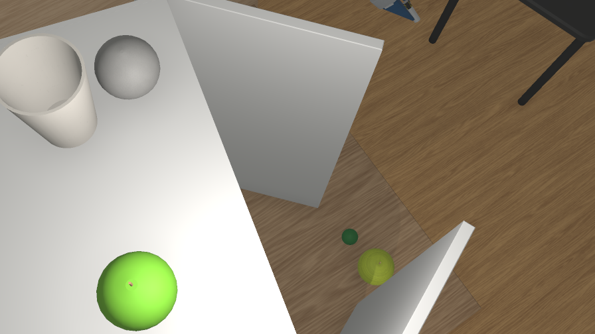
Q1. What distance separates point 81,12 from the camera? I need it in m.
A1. 1.18 meters

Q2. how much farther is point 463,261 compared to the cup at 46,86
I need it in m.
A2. 1.38 meters

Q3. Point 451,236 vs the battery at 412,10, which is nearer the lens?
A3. point 451,236

